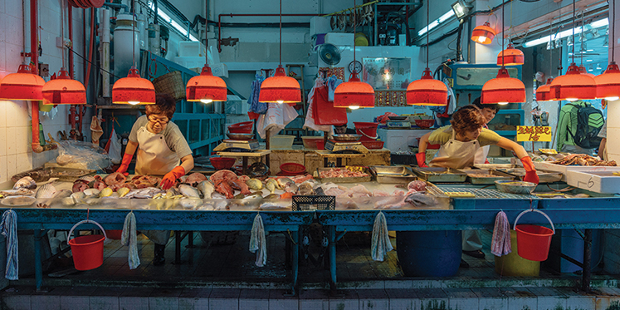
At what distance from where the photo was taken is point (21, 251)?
389 centimetres

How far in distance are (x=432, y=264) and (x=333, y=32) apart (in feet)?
36.9

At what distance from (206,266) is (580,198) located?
3862 mm

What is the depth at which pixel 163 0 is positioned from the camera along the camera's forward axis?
10523 millimetres

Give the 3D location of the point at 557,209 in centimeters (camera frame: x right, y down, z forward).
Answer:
(217, 48, 347)

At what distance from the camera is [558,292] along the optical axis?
3742mm

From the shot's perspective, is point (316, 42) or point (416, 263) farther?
point (316, 42)

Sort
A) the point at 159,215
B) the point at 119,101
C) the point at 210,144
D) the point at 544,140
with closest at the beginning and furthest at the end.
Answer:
1. the point at 159,215
2. the point at 119,101
3. the point at 544,140
4. the point at 210,144

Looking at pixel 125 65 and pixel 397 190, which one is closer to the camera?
pixel 397 190

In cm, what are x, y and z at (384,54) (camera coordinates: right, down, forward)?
(255, -343, 1350)

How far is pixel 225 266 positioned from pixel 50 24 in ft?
14.4

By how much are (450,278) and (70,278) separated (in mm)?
3637

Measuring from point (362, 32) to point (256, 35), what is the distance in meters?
4.21

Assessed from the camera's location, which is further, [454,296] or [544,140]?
[544,140]

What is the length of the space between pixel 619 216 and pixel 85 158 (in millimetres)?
6115

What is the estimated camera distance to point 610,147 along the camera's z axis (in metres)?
5.53

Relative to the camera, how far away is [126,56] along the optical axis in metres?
6.79

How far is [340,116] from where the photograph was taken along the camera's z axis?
6992 mm

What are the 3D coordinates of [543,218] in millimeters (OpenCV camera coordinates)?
(2055, 563, 3486)

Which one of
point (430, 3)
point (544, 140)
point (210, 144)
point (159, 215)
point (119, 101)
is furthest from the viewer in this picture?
point (430, 3)

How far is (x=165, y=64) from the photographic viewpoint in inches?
312

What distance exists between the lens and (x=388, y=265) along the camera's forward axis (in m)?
4.49

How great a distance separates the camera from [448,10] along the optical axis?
12.1 meters
